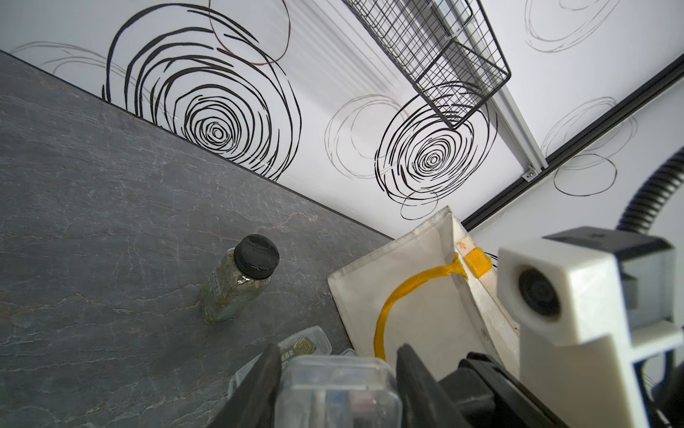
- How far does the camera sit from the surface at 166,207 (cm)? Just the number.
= 31.5
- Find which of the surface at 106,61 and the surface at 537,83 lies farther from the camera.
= surface at 537,83
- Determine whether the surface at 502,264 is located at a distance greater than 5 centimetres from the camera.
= Yep
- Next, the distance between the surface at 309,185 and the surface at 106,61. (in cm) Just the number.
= 38.7
